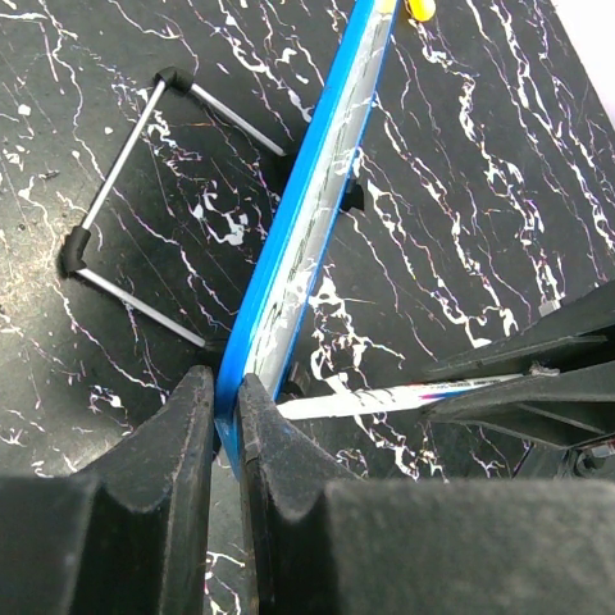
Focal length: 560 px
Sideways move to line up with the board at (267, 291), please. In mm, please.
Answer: Right: 11 mm
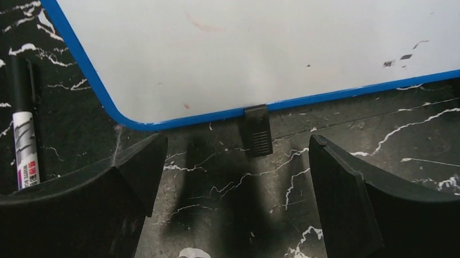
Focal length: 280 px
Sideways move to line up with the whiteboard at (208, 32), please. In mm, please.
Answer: Left: 11 mm
